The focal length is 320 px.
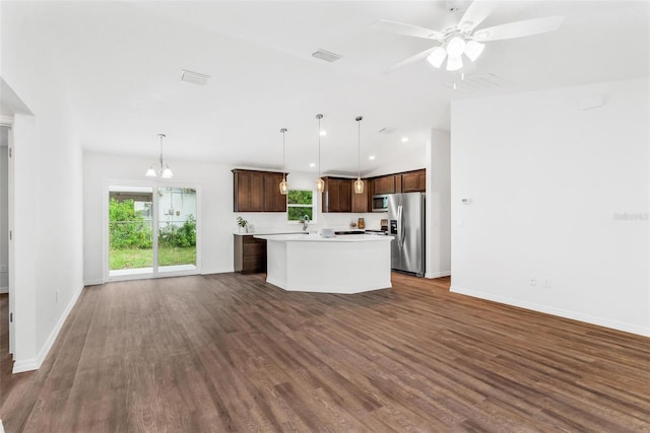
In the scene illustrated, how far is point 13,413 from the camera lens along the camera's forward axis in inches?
81.8

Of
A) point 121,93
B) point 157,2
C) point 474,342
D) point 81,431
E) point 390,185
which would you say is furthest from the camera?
point 390,185

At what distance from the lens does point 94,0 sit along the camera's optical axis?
8.55 feet

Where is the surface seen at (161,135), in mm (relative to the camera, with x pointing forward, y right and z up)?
(5496, -2769, 1380)

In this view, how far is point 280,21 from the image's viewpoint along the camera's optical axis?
2875 mm

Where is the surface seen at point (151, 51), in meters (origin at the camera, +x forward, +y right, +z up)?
(3.30, -1.77, 1.69)

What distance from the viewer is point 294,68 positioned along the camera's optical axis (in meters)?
3.90

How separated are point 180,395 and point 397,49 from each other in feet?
12.0

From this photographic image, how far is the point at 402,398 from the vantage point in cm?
224

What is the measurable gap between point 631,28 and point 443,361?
3355 millimetres

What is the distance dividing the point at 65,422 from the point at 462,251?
495 cm

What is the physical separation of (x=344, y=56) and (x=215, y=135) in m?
3.07

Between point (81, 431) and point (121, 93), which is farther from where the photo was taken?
point (121, 93)

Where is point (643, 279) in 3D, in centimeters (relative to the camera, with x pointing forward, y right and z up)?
(346, 340, -67)

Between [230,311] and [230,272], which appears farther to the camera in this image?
[230,272]

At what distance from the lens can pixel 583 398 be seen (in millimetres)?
2225

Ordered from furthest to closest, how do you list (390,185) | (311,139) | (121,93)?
(390,185) → (311,139) → (121,93)

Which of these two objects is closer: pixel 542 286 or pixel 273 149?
pixel 542 286

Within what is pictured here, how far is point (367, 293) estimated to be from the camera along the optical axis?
523 centimetres

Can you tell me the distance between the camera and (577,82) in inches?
149

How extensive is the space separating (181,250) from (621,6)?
7.45 meters

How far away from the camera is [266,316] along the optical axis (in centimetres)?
404

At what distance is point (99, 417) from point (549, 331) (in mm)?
4124
